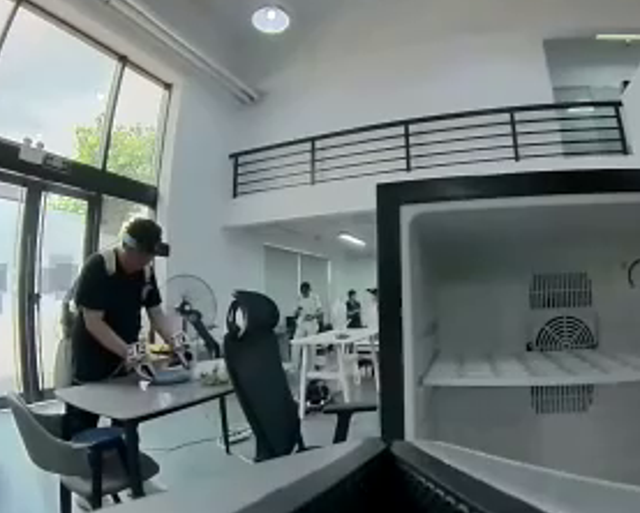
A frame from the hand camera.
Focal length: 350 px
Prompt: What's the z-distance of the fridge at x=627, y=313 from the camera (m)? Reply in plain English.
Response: Roughly 0.35 m from the viewpoint.

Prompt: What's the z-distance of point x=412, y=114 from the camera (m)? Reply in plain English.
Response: Roughly 4.62 m from the viewpoint.

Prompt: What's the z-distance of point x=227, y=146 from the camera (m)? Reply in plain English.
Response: Roughly 5.71 m from the viewpoint.

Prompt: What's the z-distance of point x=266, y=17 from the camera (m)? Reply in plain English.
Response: Roughly 4.40 m from the viewpoint.

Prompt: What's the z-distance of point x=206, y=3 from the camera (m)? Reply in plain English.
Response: Roughly 4.69 m from the viewpoint.

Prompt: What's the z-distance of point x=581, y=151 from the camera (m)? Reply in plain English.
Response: Roughly 3.63 m from the viewpoint.

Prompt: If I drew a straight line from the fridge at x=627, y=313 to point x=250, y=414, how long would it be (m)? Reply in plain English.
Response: My estimate is 1.06 m.

